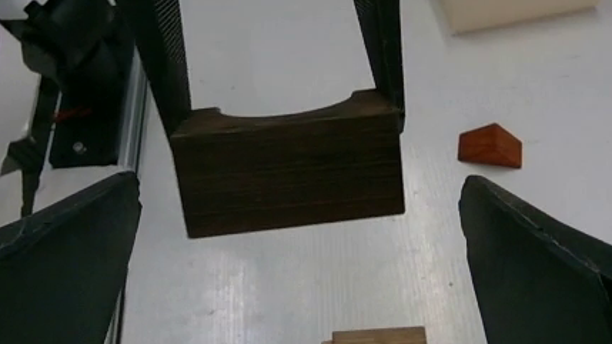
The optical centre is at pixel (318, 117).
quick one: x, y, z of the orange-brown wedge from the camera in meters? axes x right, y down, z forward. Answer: [0.157, 0.028, 0.504]
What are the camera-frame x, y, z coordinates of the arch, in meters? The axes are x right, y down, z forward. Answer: [-0.008, 0.015, 0.149]
